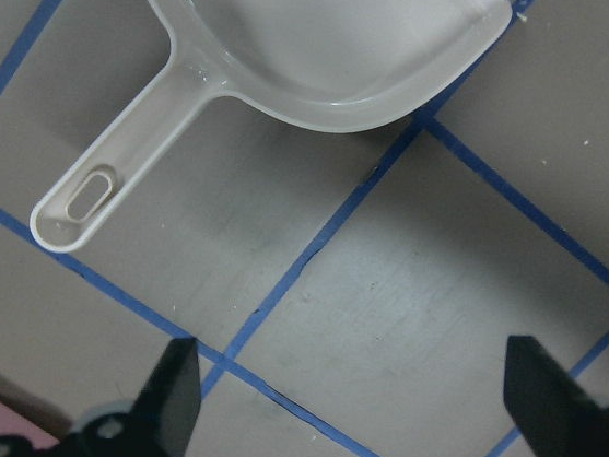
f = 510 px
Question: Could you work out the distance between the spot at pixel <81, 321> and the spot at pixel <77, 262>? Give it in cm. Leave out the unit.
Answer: 4.8

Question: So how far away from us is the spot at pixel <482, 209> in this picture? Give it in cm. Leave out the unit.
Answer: 37.8

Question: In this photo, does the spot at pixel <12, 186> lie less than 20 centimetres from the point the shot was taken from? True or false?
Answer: False

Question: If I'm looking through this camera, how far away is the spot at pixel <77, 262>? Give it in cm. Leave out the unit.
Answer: 37.7

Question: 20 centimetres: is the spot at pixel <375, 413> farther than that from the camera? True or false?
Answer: True

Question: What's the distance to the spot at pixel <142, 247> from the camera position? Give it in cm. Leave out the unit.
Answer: 37.6

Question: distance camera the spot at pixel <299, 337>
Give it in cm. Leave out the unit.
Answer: 40.3

